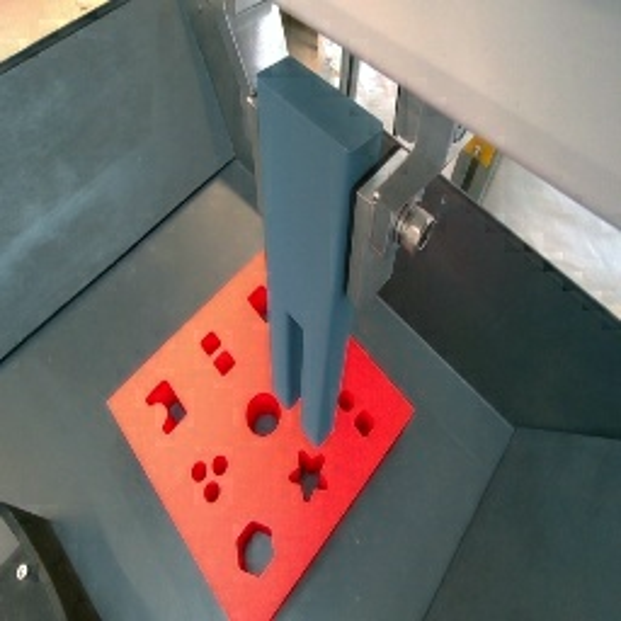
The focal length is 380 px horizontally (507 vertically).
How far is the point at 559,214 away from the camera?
445 mm

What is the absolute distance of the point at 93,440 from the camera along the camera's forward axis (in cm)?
42.7

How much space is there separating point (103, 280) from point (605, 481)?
59.3 cm

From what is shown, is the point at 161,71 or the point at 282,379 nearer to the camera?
the point at 282,379

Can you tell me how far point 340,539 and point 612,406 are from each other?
0.917 feet

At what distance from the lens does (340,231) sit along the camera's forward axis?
121mm

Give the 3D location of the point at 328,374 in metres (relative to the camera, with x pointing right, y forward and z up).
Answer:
(0.012, 0.176, -0.022)

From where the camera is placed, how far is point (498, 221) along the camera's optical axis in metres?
0.374

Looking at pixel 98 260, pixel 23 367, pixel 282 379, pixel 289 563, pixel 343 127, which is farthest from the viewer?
pixel 98 260

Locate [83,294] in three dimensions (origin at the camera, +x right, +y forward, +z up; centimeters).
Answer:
(-29.3, 50.1, 1.6)

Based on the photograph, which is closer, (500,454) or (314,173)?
(314,173)

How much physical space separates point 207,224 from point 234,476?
0.293 meters

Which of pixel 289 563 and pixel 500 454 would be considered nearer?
pixel 289 563

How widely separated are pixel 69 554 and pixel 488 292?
48.2 centimetres

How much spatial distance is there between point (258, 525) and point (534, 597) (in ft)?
0.804

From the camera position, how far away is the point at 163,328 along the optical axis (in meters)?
0.484

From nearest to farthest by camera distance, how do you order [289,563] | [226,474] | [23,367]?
[289,563]
[226,474]
[23,367]

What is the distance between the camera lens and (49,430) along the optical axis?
0.430 meters

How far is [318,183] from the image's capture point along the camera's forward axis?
0.117 meters

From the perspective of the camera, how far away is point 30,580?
0.366 meters

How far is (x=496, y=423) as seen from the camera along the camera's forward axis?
445mm

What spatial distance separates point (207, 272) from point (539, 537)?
17.22 inches

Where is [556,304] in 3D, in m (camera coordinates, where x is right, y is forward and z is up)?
(0.241, 0.358, 0.004)
